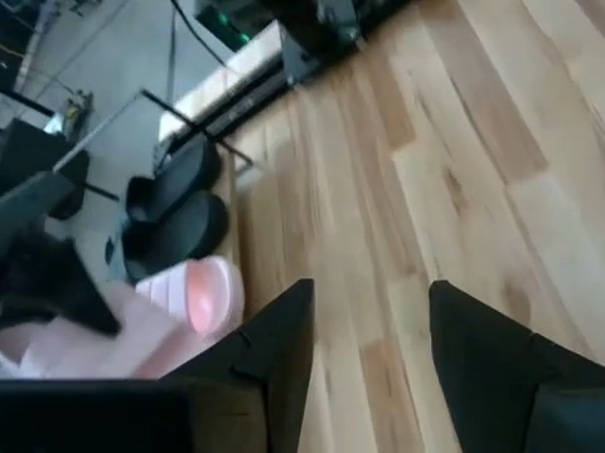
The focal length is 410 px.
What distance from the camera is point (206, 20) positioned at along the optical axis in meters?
2.01

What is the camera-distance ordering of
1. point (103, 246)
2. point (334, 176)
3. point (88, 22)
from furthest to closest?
point (88, 22)
point (103, 246)
point (334, 176)

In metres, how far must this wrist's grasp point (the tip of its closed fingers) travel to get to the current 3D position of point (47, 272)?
0.26

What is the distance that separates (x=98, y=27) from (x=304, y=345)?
5956mm

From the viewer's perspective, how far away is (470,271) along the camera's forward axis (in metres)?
0.35

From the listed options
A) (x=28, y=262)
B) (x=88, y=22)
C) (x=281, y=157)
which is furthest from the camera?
(x=88, y=22)

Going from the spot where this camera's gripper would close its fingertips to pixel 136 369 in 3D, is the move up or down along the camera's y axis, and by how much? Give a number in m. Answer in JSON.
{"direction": "down", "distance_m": 0.085}

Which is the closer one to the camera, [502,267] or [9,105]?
[502,267]

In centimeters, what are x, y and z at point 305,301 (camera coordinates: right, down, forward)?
(0.1, 1.7, 9.2)

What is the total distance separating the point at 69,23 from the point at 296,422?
6.71 meters

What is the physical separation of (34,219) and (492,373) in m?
0.28

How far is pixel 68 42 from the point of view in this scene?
537.2 cm

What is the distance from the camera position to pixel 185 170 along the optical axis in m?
0.58

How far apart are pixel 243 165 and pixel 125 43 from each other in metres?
4.33

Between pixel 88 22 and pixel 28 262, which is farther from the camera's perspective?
pixel 88 22

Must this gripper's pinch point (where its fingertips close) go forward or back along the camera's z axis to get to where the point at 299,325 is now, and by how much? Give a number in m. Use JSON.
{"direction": "back", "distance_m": 0.024}

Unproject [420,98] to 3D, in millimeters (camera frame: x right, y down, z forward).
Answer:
(137, -148, 462)

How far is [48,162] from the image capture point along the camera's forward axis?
130.68 inches

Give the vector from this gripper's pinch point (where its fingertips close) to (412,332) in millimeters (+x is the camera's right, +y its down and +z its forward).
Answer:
(82, 78, 260)

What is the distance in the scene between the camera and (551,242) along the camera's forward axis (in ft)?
1.04

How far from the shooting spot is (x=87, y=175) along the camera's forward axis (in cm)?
357.2

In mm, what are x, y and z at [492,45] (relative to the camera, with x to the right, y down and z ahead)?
(205, -196, 423)

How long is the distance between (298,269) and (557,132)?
30.5cm

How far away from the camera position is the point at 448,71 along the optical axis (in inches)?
17.75

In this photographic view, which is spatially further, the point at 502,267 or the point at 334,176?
the point at 334,176

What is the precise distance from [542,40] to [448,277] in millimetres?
257

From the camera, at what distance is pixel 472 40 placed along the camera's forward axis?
44.4 centimetres
